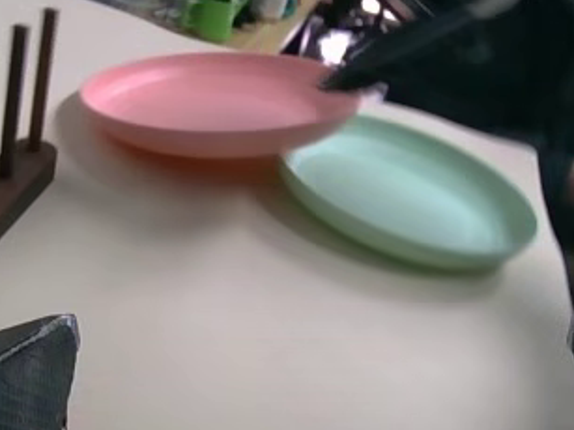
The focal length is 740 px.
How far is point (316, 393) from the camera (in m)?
0.319
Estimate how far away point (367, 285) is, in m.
0.405
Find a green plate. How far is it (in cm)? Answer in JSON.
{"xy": [399, 189], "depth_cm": 52.3}
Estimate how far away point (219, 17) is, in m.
1.155
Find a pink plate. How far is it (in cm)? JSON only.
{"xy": [215, 103], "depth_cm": 53.0}
